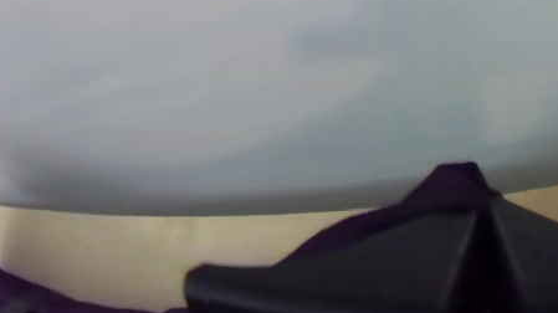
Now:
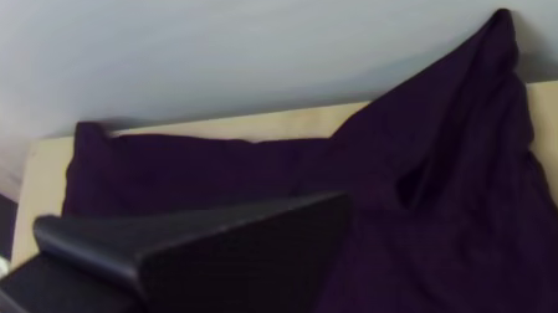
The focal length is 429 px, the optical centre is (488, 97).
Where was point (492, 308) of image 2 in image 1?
out of view
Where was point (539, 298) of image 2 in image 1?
out of view
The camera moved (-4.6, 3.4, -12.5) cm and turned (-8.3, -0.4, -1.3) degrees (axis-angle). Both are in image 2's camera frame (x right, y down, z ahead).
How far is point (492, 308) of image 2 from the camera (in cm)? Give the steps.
Same point in image 1: out of view, so can't triangulate
Depth ~ 26.9 cm
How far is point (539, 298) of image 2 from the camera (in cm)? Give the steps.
Same point in image 1: out of view, so can't triangulate
Depth ~ 27.2 cm
